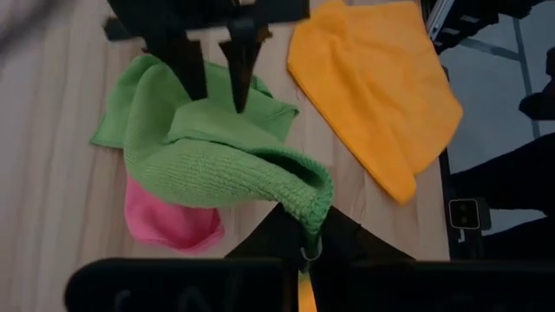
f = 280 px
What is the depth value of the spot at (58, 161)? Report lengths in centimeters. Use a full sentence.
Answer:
From the viewpoint of this photo, the spot at (58, 161) is 29.1 cm away.
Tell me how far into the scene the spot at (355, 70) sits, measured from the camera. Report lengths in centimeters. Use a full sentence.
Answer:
In camera coordinates, the spot at (355, 70) has a depth of 42.1 cm.
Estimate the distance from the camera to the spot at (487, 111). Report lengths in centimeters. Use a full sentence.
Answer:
The spot at (487, 111) is at a depth of 181.5 cm.
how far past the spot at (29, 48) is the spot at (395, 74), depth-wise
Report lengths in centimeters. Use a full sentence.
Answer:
The extra depth of the spot at (395, 74) over the spot at (29, 48) is 15.4 cm.
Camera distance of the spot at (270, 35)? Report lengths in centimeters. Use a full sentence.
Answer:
Seen from the camera, the spot at (270, 35) lies at a depth of 25.4 cm.
